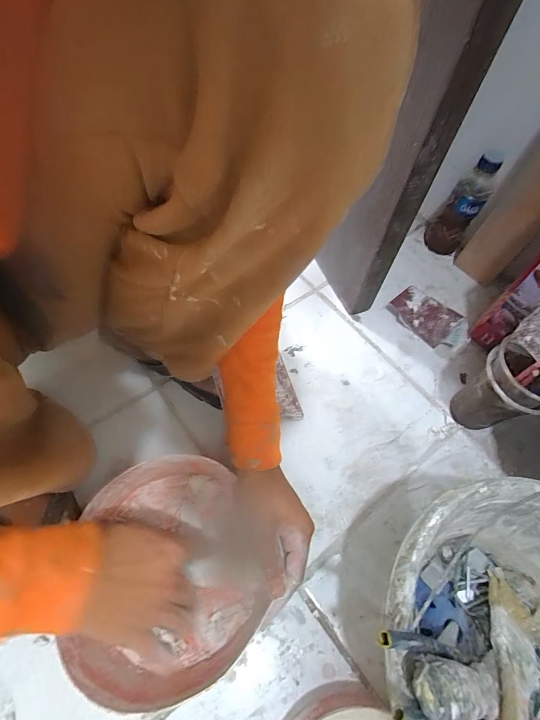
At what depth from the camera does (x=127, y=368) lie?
0.515 metres

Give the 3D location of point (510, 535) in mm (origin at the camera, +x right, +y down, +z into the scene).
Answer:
(249, 182, 366)

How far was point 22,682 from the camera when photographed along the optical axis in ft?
1.105

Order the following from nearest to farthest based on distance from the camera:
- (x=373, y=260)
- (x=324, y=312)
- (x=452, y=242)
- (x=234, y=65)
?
(x=234, y=65), (x=373, y=260), (x=324, y=312), (x=452, y=242)

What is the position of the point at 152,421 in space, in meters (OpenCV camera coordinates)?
(-0.157, 0.083, 0.473)

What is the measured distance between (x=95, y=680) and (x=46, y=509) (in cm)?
16.0

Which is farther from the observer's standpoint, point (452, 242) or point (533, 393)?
point (452, 242)

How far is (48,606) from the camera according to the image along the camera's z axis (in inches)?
9.53

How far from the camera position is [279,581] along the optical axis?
1.091ft

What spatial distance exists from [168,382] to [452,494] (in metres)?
0.373

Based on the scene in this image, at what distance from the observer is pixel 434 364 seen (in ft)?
1.800

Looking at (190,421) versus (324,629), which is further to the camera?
(190,421)

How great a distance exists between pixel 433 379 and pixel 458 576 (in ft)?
0.842

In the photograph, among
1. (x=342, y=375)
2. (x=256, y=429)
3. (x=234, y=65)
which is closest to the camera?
(x=234, y=65)

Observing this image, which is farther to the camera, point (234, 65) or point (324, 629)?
point (324, 629)

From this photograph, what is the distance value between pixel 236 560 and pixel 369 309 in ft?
1.379

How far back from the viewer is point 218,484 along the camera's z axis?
424 millimetres

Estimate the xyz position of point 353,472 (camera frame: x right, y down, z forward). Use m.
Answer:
(0.109, 0.147, 0.460)

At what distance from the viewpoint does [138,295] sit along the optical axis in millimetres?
236

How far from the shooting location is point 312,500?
17.13 inches

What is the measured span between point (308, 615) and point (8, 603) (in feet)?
0.928

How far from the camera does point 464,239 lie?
631mm

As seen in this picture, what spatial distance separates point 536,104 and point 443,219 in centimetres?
18.3
